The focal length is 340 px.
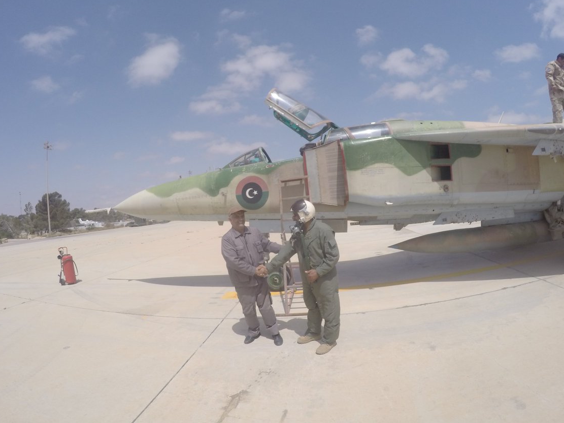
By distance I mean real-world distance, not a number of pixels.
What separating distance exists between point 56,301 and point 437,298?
6.55 meters

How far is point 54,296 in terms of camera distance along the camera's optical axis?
672 cm

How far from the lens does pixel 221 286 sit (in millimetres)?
6849

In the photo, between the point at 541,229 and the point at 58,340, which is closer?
the point at 58,340

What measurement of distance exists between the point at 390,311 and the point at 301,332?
4.31 feet

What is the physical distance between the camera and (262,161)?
6.80 m

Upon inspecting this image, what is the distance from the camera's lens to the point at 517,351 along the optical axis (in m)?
3.31

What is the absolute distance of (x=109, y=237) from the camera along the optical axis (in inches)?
871

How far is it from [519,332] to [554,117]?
491 cm

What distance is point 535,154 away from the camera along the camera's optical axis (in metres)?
5.81

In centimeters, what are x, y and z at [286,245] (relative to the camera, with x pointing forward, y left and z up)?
(397, -5, -39)

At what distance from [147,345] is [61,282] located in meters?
5.06

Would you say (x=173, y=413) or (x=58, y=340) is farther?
(x=58, y=340)

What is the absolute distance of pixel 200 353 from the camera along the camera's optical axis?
383cm

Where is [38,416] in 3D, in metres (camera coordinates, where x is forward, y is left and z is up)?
(2.90, 2.02, -1.70)

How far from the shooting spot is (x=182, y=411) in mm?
2818

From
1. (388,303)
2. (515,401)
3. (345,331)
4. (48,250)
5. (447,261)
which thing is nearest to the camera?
(515,401)

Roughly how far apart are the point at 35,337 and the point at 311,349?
367 centimetres

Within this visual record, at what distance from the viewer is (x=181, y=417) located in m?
2.74

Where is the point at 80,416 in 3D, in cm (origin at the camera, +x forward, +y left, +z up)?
(285, 165, -167)

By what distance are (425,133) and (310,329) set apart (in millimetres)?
3993

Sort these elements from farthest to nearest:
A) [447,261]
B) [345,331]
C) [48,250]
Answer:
[48,250] > [447,261] > [345,331]

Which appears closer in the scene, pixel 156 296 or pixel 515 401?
pixel 515 401
